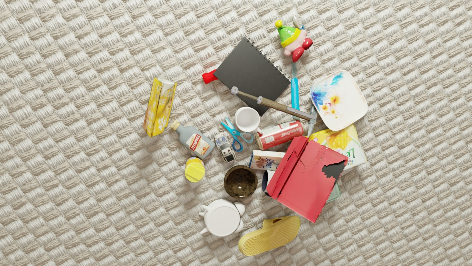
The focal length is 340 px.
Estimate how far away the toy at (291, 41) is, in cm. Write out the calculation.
Opposite edges: (276, 21), (307, 49)
Real size: about 14.1 cm
Apparent size = sqrt((307 - 276)^2 + (49 - 21)^2) = 42 px
Depth = focal length * real size / apparent size = 340 * 14.1 / 42 = 114.1 cm
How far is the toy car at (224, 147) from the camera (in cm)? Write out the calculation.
Opposite edges: (217, 134), (232, 160)
Real size: about 10.8 cm
Apparent size = sqrt((232 - 217)^2 + (160 - 134)^2) = 30 px
Depth = focal length * real size / apparent size = 340 * 10.8 / 30 = 122.4 cm
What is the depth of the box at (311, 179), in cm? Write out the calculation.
Opposite edges: (323, 145), (289, 208)
Real size: about 21.7 cm
Apparent size = sqrt((323 - 289)^2 + (208 - 145)^2) = 72 px
Depth = focal length * real size / apparent size = 340 * 21.7 / 72 = 102.5 cm
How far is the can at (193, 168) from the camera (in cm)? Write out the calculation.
Opposite edges: (194, 156), (194, 182)
Real size: about 8.9 cm
Apparent size = 182 - 156 = 26 px
Depth = focal length * real size / apparent size = 340 * 8.9 / 26 = 116.4 cm
